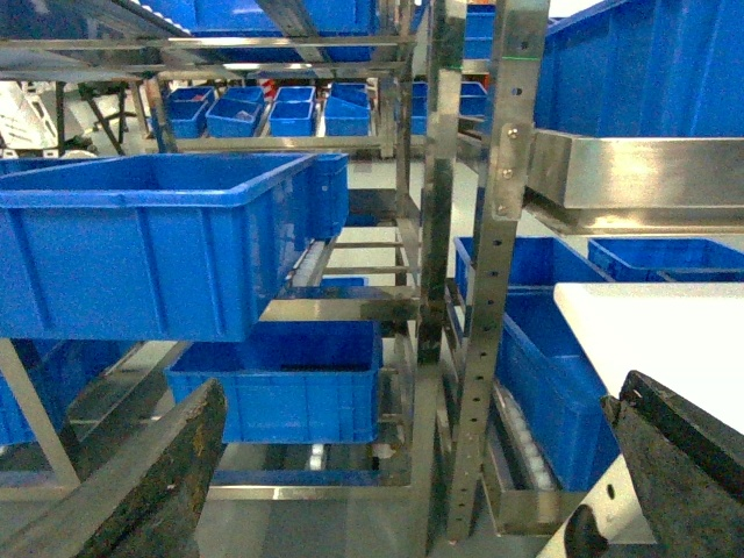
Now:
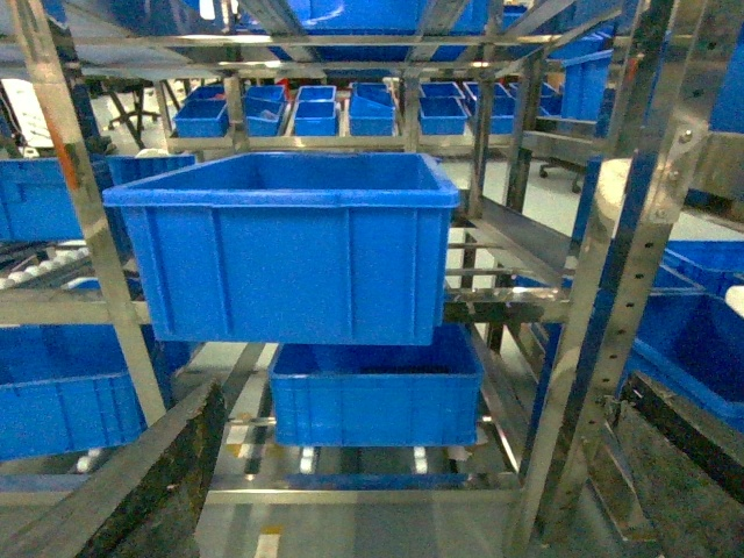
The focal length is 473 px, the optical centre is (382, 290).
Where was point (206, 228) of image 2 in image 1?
[8, 229]
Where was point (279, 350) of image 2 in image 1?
[186, 348]
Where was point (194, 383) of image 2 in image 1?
[130, 382]
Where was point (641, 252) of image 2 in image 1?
[491, 250]
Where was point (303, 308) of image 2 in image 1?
[112, 304]
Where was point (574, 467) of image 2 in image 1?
[465, 464]
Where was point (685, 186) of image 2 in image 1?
[520, 184]
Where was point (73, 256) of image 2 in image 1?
out of view
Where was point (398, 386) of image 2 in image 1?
[291, 383]
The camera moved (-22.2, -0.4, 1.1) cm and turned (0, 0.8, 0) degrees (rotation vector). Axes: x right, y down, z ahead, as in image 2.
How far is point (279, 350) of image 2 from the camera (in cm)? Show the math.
Same point in image 1: (186, 348)
Lens distortion: small
With the camera's turn undone = (186, 348) rotated by (0, -0.8, 0) degrees = (178, 348)
Parallax in x = 178 - 279 = -101 px
Pixels from centre = 178 - 382 = -204 px
Depth = (focal length * move right - pixels from centre * move ahead) / parallax = (473 * (-22.2) - (-204) * 1.1) / (-101) = (-10500.6 - (-224.4)) / (-101) = -10276.2 / (-101) = 101.7 cm
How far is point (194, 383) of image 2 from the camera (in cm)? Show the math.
Same point in image 1: (130, 382)
Lens distortion: small
With the camera's turn undone = (130, 382) rotated by (0, -0.8, 0) degrees = (121, 383)
Parallax in x = 121 - 194 = -73 px
Pixels from centre = 121 - 382 = -261 px
Depth = (focal length * move right - pixels from centre * move ahead) / parallax = (473 * (-22.2) - (-261) * 1.1) / (-73) = (-10500.6 - (-287.1)) / (-73) = -10213.5 / (-73) = 139.9 cm
